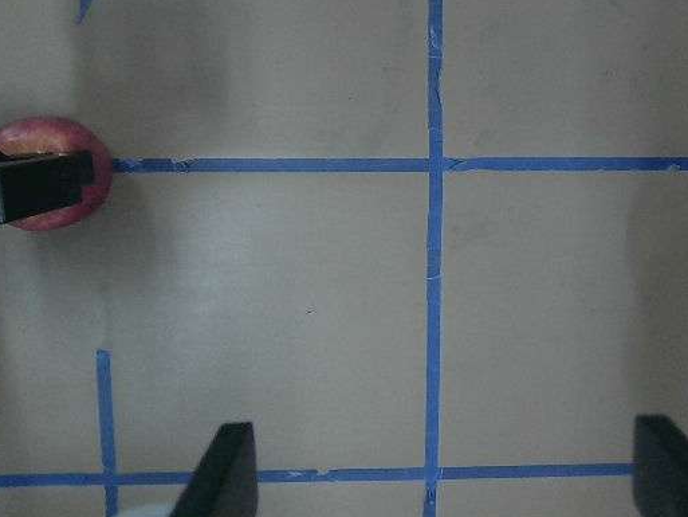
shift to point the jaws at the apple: left: 242 mm, up: 78 mm
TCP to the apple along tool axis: 250 mm
